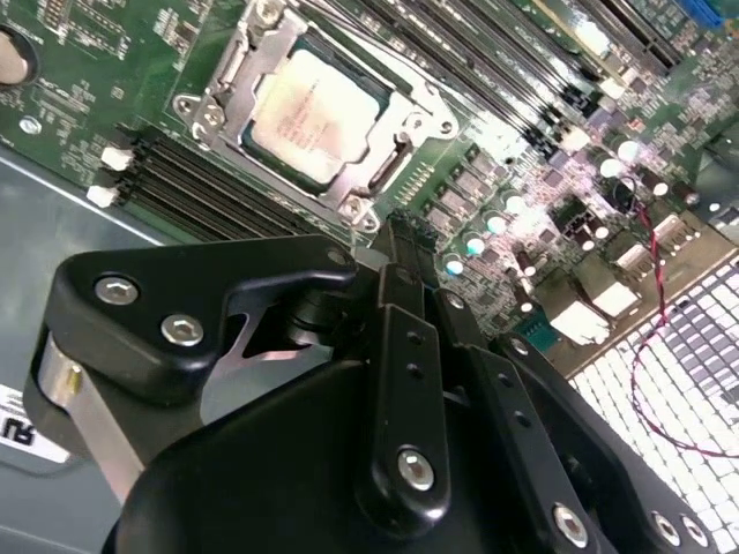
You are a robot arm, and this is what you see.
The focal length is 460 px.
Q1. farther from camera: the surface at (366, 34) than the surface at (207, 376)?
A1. yes

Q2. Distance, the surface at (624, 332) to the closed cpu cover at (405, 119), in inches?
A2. 5.3

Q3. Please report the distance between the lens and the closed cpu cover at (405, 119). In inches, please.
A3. 7.3

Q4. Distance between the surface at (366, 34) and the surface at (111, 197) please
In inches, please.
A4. 5.0

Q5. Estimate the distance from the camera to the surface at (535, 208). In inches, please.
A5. 8.3

